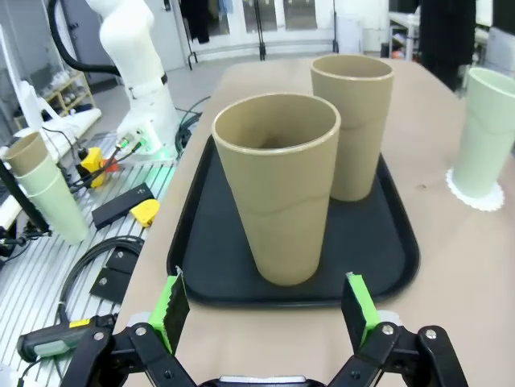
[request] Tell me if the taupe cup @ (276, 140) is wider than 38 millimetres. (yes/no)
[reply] yes
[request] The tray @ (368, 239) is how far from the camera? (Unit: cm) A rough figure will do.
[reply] It's 30 centimetres away.
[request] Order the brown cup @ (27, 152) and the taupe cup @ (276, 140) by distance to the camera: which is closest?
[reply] The taupe cup sits closer.
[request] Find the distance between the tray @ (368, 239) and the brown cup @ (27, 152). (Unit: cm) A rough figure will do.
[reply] Around 55 centimetres.
